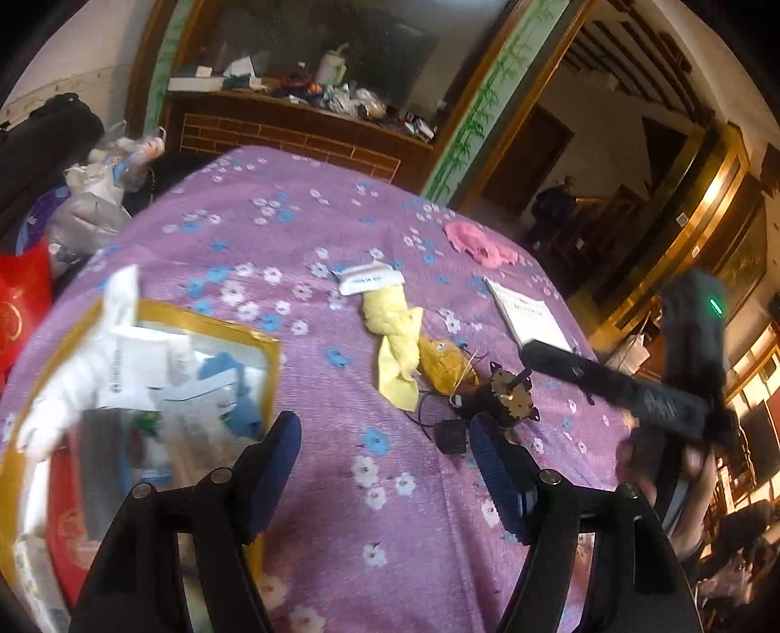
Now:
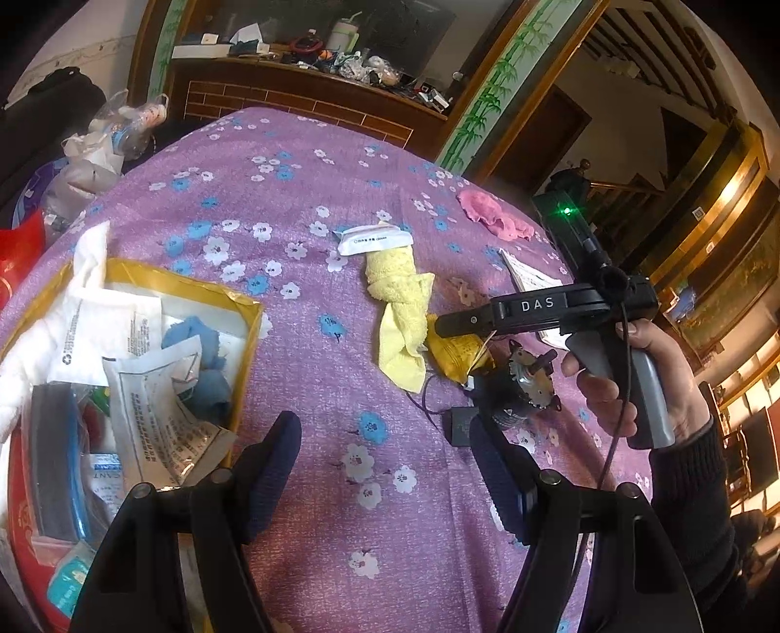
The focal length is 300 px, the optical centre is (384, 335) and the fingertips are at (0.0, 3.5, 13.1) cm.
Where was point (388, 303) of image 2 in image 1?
[385, 336]
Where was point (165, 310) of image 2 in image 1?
[193, 346]
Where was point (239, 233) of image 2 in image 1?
[252, 277]
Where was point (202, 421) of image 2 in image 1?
[241, 437]
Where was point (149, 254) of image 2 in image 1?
[172, 295]
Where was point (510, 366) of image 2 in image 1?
[492, 384]
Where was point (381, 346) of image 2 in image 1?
[380, 373]
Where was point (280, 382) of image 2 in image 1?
[297, 406]
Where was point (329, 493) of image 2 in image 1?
[342, 497]
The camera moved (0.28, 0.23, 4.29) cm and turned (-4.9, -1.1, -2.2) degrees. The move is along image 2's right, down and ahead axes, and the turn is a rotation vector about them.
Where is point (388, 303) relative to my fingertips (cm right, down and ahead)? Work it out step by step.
Same point in image 1: (385, 336)
Lens distortion: small
With the camera's turn undone = (385, 336) rotated by (4.9, 1.1, 2.2) degrees = (391, 310)
Shift in y = 310 − 303 = 7 px, too small to triangulate
Estimated depth ≈ 26.5 cm
Right of the camera = (x − centre x) × depth / focal length = (388 − 384) × 26.5 / 300 = 0.4 cm
Down from the camera = (y − centre y) × depth / focal length = (303 − 335) × 26.5 / 300 = -2.8 cm
From the fingertips = (right, down, depth) − fingertips = (0.4, -2.8, 26.5) − (0.0, 3.5, 13.1) = (0.4, -6.3, 13.4) cm
Between the fingers? no
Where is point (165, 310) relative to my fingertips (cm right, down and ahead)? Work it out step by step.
Same point in image 1: (193, 346)
Lens distortion: too large to triangulate
Estimated depth ≈ 17.0 cm
Right of the camera ≈ -15.5 cm
Down from the camera ≈ -1.8 cm
From the fingertips = (right, down, depth) − fingertips = (-15.5, -1.8, 17.0) − (0.0, 3.5, 13.1) = (-15.5, -5.3, 3.9) cm
Between the fingers? no
